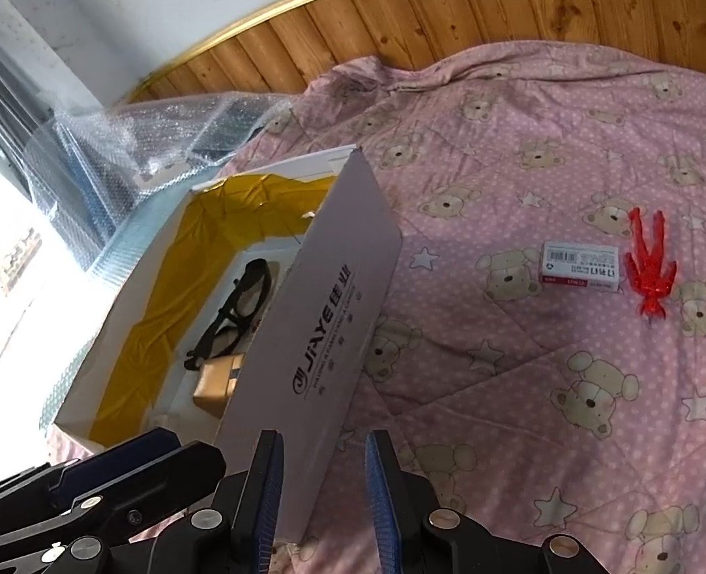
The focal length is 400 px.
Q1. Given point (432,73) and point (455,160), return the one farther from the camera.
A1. point (432,73)

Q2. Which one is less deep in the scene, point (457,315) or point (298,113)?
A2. point (457,315)

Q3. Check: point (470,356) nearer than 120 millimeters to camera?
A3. no

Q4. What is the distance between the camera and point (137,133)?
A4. 802 millimeters

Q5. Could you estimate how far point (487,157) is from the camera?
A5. 444 millimeters

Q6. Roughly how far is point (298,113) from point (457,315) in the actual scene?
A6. 475 millimeters

